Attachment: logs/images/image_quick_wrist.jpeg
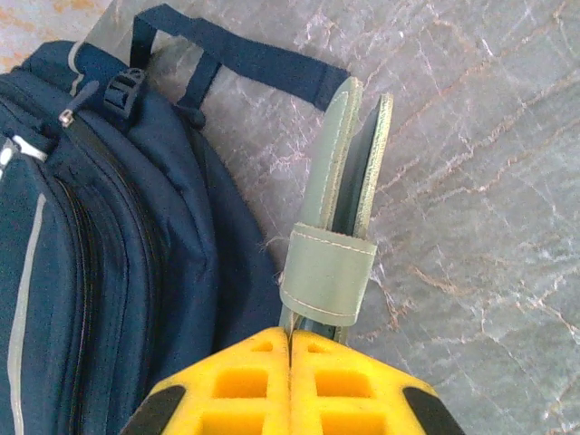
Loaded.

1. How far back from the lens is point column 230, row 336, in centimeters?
20.1 centimetres.
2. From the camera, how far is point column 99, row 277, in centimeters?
17.7 centimetres.
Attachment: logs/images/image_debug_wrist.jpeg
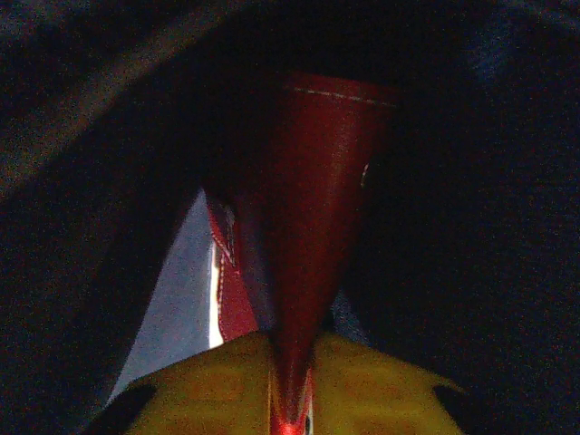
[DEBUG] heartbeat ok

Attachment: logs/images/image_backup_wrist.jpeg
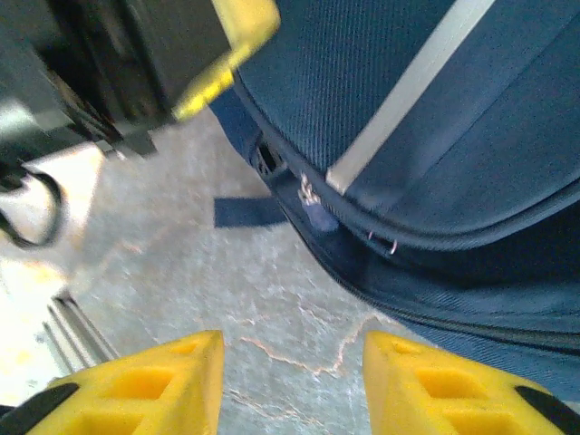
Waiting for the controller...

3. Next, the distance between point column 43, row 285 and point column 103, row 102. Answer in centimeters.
61.3 centimetres.
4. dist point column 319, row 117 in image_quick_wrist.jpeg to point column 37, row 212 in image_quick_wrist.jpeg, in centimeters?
17.0 centimetres.
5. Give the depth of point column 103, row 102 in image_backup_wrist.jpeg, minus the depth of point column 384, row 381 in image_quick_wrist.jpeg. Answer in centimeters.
6.8 centimetres.
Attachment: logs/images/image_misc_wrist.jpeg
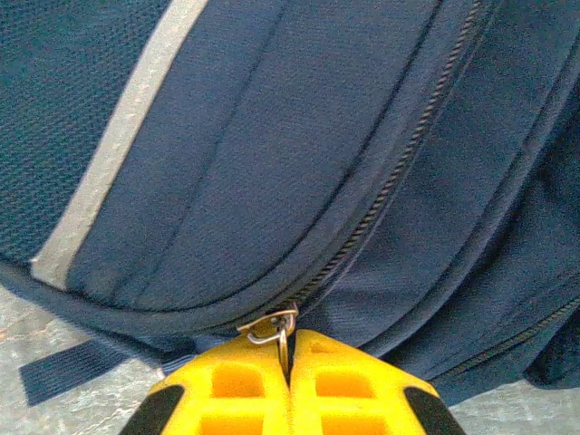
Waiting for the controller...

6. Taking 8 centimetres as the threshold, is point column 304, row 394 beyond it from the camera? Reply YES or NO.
NO.
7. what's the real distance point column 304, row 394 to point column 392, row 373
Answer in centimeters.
1.9 centimetres.
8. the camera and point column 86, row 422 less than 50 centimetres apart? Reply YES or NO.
YES.
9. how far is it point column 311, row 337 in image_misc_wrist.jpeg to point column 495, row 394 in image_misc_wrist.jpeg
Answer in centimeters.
13.0 centimetres.
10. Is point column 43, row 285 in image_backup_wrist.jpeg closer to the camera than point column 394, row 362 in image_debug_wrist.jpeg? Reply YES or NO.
NO.
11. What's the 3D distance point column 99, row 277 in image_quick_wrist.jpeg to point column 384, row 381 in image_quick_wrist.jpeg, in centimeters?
16.0 centimetres.
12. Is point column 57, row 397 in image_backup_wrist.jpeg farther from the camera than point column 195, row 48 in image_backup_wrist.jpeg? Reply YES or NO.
NO.
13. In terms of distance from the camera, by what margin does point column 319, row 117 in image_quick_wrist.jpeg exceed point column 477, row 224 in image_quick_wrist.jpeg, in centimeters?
5.6 centimetres.
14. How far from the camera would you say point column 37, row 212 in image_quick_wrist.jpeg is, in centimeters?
19.7 centimetres.
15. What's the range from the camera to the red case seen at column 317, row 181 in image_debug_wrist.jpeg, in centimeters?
8.0 centimetres.
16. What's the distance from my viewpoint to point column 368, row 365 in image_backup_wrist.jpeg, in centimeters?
8.9 centimetres.
